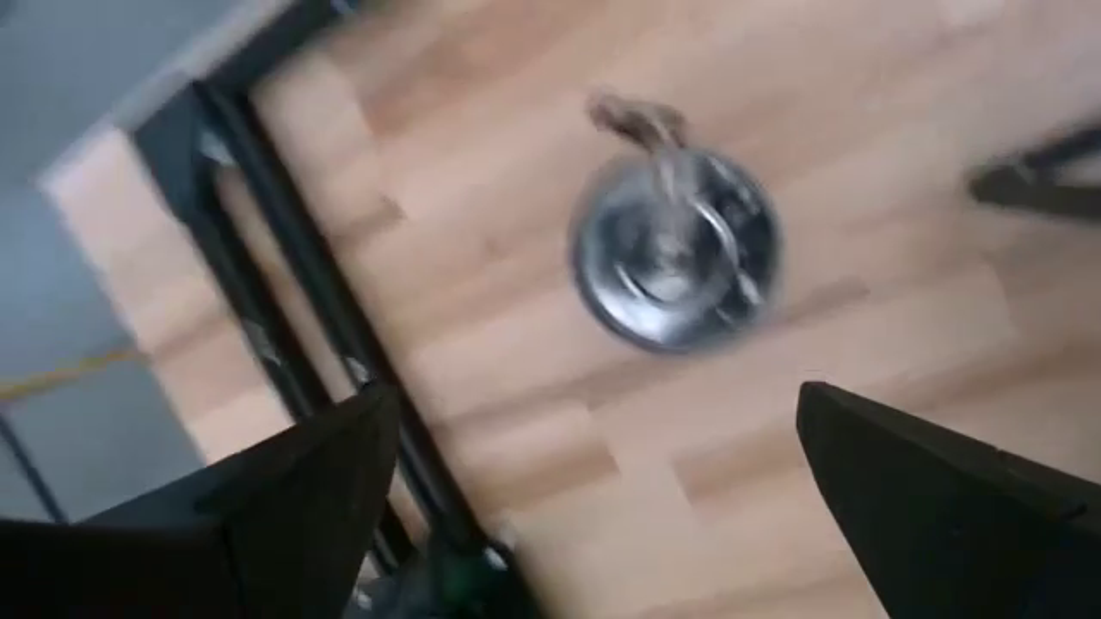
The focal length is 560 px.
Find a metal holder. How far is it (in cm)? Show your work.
Pixel: (675, 258)
Edge pixels: (661, 350), (690, 146)
Size in the image = √((690 − 661)² + (350 − 146)²) = 206 px
Actual size ≈ 7.4 cm
Distance from the camera = focal length × actual size ÷ size in the image = 560 × 7.4 ÷ 206 = 20.1 cm
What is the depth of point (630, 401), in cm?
31.1
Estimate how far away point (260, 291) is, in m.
0.350
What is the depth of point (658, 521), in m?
0.323
